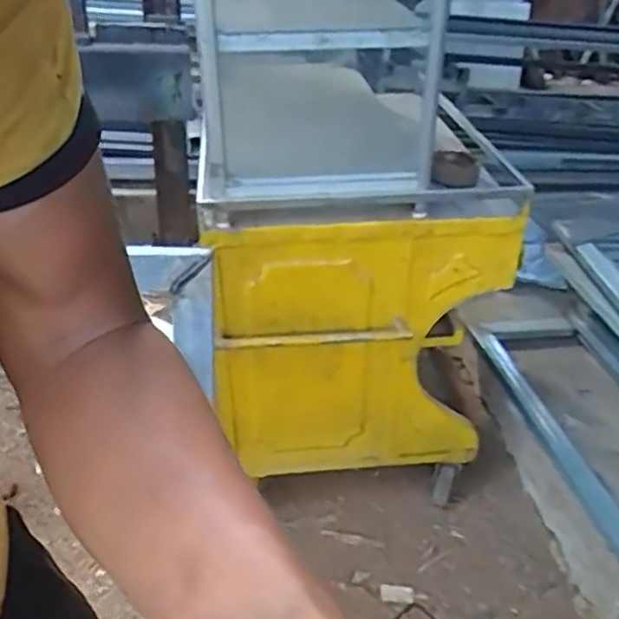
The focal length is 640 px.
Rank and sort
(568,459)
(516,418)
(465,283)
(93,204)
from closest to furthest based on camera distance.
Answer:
(93,204) < (465,283) < (568,459) < (516,418)

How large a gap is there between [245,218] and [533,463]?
0.971 metres

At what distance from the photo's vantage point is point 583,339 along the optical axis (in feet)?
6.188

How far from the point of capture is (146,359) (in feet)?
1.023

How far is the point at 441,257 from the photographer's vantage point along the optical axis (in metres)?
1.248

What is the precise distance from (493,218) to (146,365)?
1033 millimetres

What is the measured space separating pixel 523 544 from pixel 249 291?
0.915 meters

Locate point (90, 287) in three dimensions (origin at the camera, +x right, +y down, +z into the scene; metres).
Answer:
(-0.106, -0.011, 0.311)

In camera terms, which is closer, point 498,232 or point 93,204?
point 93,204

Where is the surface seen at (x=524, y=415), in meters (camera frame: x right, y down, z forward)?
(0.560, 0.276, 1.677)

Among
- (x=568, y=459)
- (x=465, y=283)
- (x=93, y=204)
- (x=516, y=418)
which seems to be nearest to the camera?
(x=93, y=204)

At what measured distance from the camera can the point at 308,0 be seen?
134.1 centimetres

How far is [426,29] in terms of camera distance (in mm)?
1000

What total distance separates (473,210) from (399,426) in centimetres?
52.9

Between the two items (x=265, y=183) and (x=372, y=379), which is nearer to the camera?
(x=265, y=183)

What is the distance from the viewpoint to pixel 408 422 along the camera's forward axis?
149.3 centimetres

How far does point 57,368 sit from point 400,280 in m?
0.961

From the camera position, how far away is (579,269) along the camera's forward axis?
6.048 feet

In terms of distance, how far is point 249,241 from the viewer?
46.01 inches

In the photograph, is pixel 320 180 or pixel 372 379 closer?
pixel 320 180

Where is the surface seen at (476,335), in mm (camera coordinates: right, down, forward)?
(483, 74, 1867)

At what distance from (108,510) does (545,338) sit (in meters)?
1.881

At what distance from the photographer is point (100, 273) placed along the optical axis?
1.031ft
